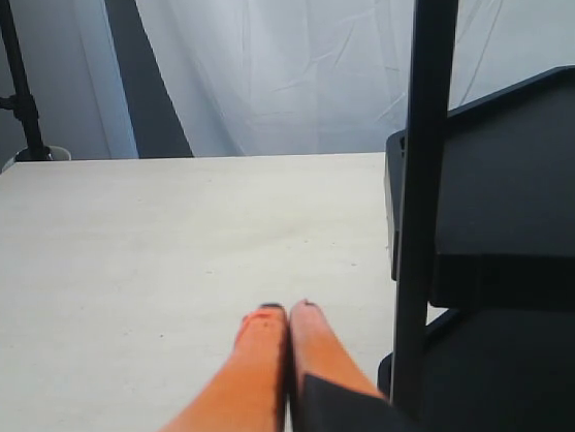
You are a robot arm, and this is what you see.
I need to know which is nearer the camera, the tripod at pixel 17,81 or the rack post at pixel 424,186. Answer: rack post
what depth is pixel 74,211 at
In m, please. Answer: 0.605
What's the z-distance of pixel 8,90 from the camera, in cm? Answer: 94.8
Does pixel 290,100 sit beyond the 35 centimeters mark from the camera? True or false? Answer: True
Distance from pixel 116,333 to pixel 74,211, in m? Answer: 0.236
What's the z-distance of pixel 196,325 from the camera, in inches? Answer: 16.9
